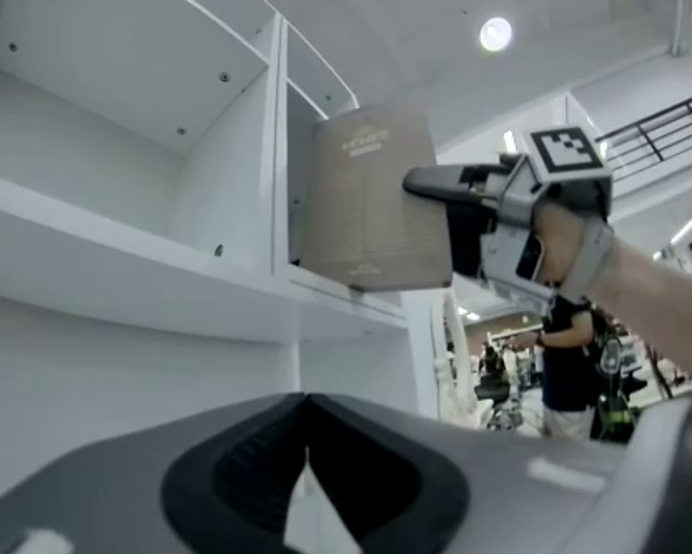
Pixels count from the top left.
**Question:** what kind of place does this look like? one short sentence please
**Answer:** it looks like a busy indoor workspace with high white ceilings and people in the background.

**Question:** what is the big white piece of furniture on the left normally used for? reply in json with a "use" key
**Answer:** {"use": "storing or displaying things"}

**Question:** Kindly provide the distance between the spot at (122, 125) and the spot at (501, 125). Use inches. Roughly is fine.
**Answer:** They're about 214 inches apart.

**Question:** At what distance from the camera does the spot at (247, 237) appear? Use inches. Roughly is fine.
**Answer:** Roughly 8 inches.

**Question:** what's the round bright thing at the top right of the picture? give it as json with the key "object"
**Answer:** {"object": "ceiling light"}

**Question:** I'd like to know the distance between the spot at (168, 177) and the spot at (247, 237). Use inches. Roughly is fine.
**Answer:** roughly 12 inches

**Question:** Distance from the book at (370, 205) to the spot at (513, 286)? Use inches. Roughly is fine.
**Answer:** It's about 7 inches.

